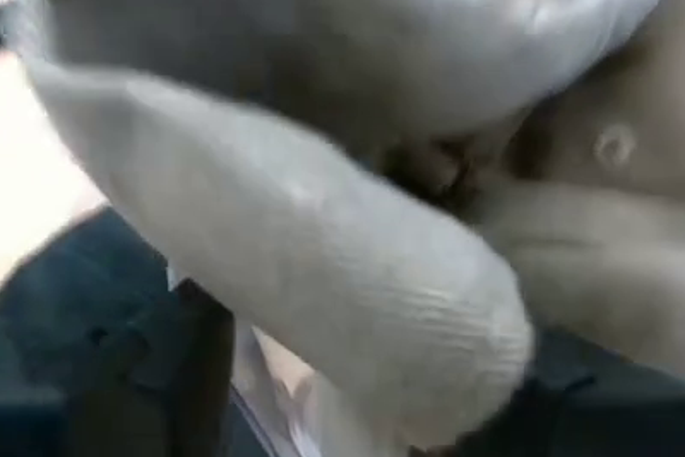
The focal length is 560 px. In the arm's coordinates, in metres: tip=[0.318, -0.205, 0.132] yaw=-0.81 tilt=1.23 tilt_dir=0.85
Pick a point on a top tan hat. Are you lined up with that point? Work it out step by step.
Top tan hat: at (314, 213)
Spot straight below the gripper: below the image
Gap right in the image ≈ 0.005 m
Gap up in the image ≈ -0.024 m, ignoring height (the point only appears above the landing spot because of the viewpoint)
Image right, in the arm's axes = (cos(yaw), sin(yaw)) = (cos(-0.81), sin(-0.81)) = (0.689, -0.724)
Image up, in the arm's axes = (-sin(yaw), cos(yaw)) = (0.724, 0.689)
Move = gap right × image right + gap up × image up = 0.005 × (0.689, -0.724) + (-0.024) × (0.724, 0.689) = (-0.014, -0.020) m
New position = tip + move = (0.318, -0.205) + (-0.014, -0.020) = (0.304, -0.225) m
Length of the move = √((-0.014)² + (-0.020)²) = 0.024 m
Lined up (within 0.02 m)? 0.024 ≥ 0.02, so no
